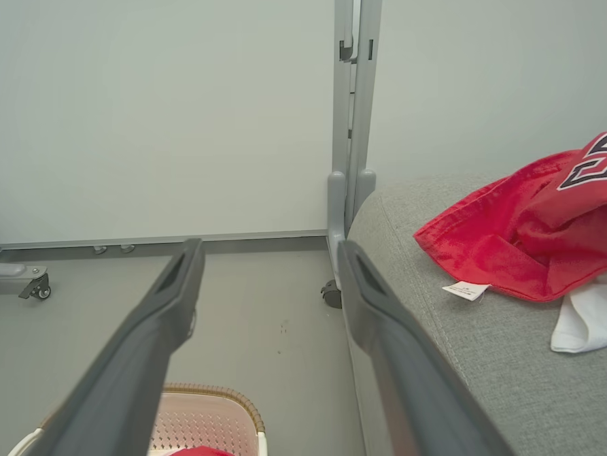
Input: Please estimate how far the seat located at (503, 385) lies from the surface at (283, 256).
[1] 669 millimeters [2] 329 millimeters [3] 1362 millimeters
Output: 1
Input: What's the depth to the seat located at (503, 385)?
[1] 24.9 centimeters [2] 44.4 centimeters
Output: 1
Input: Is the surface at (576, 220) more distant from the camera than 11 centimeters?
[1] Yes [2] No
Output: 1
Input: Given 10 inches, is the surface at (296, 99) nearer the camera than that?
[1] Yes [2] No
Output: 2
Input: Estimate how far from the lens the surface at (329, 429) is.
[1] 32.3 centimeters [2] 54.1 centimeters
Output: 2
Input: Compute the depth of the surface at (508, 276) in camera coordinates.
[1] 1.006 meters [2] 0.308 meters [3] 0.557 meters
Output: 2
